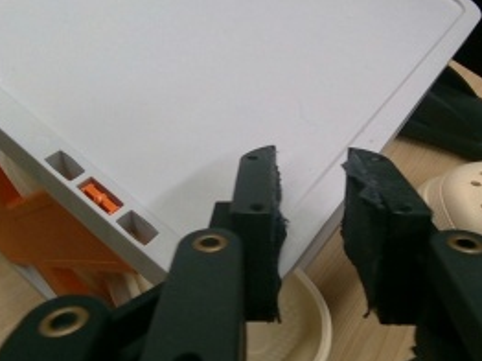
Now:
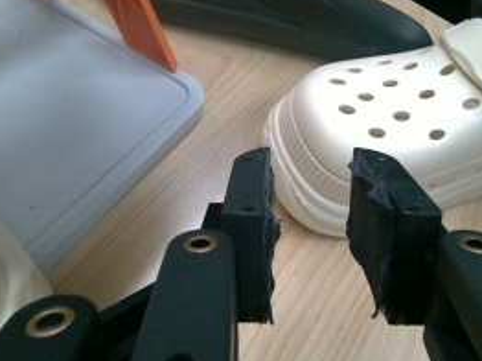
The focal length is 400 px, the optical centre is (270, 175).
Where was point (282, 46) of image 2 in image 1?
[410, 137]
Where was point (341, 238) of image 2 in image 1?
hidden
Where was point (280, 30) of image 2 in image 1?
[413, 127]
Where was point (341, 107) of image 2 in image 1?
out of view
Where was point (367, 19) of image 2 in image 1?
[478, 119]
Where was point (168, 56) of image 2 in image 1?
hidden
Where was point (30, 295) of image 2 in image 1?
[325, 316]
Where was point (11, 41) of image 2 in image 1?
hidden
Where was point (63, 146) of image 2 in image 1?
hidden
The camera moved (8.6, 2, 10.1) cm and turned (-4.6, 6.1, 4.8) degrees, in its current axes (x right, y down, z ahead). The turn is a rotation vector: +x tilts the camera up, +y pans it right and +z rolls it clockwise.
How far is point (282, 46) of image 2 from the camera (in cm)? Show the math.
Same point in image 1: (410, 137)
Lens distortion: small
Without the rotation = (410, 137) rotated by (4.6, -6.1, -4.8) degrees = (360, 96)
Shift in x = 360 - 282 = 78 px
Pixels from centre = 360 - 270 = 90 px
Depth = (focal length * move right - pixels from centre * move ahead) / shift = (400 * 8.6 - 90 * 10.1) / 78 = (3440 - 909) / 78 = 2531 / 78 = 32.4 cm
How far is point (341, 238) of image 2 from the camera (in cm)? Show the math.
Same point in image 1: hidden, so can't triangulate
Depth: about 23.4 cm
